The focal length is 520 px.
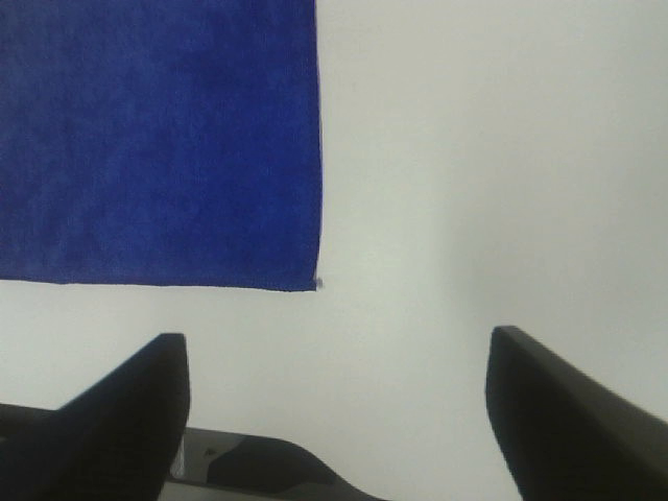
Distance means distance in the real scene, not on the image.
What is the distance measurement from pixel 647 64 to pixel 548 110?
0.152ft

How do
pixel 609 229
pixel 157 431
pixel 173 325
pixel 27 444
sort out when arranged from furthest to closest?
pixel 173 325, pixel 609 229, pixel 157 431, pixel 27 444

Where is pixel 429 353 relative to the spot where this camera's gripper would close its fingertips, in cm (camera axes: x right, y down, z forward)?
(4.9, 3.2, 15.1)

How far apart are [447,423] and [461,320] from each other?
5.3 cm

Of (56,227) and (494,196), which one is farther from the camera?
(56,227)

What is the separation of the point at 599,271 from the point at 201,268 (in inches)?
8.47

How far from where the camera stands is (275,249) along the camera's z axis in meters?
0.300

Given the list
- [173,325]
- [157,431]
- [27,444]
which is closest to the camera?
[27,444]

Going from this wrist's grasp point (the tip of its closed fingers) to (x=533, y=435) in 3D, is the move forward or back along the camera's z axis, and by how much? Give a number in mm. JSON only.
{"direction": "back", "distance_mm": 22}

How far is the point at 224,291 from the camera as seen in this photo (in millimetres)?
311

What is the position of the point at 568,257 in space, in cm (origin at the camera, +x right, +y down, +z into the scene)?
(11.2, 1.2, 25.1)

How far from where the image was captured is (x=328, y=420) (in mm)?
290

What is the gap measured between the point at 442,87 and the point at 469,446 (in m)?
0.184

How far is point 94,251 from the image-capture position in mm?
338

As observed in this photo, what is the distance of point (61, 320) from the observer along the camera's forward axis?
348 millimetres

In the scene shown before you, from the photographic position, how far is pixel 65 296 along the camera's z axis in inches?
13.64

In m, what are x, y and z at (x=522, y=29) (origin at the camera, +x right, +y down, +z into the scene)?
(0.094, -0.101, 0.262)

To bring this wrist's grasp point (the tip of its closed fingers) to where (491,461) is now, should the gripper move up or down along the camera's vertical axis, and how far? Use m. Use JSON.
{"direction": "down", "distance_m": 0.083}

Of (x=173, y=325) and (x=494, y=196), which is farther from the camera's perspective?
(x=173, y=325)

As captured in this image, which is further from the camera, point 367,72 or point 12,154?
point 12,154

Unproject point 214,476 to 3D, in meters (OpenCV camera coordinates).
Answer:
(-0.071, 0.144, 0.311)

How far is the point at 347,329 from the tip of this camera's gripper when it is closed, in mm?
168

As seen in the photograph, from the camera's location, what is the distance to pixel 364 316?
28.4 centimetres

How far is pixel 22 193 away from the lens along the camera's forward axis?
1.169ft

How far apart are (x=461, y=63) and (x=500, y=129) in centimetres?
4.1

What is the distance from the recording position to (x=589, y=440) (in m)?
0.079

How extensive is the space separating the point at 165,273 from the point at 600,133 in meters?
0.252
